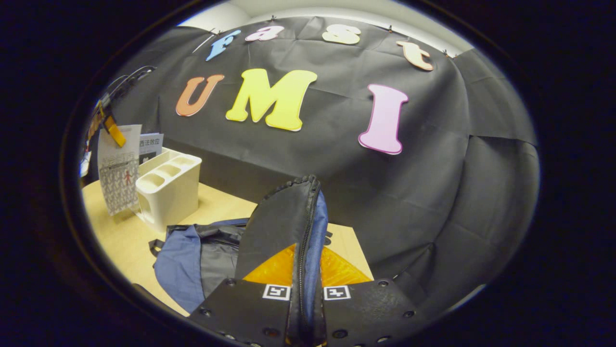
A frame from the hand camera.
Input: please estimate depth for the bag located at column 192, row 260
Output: ~262 mm
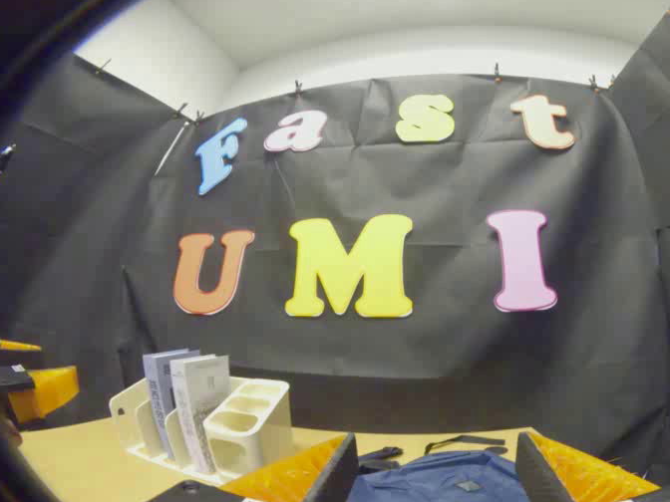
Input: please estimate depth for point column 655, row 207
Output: ~553 mm
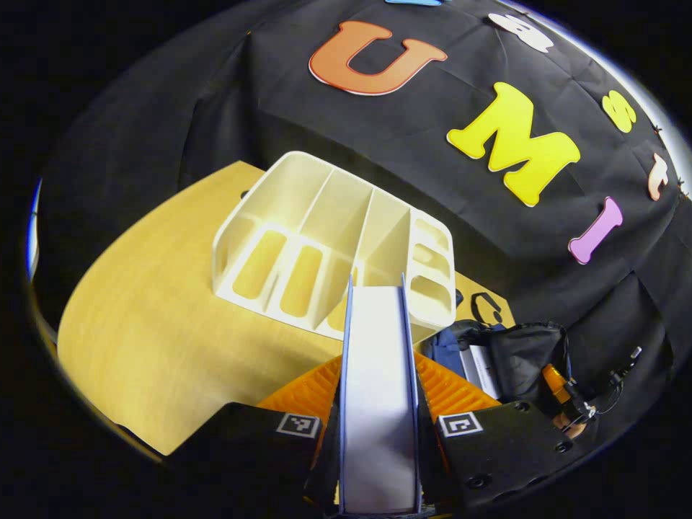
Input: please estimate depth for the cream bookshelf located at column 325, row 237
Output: ~467 mm
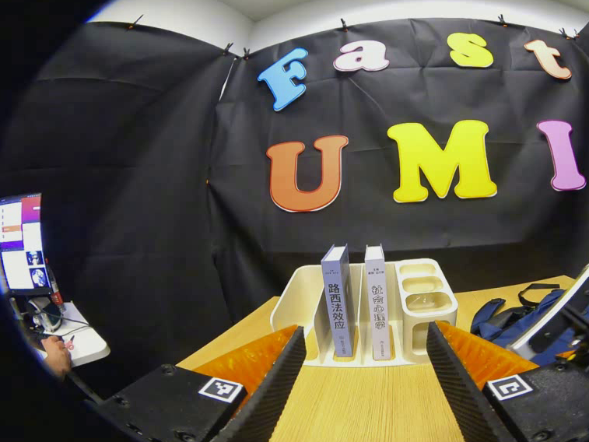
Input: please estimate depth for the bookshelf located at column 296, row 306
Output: ~530 mm
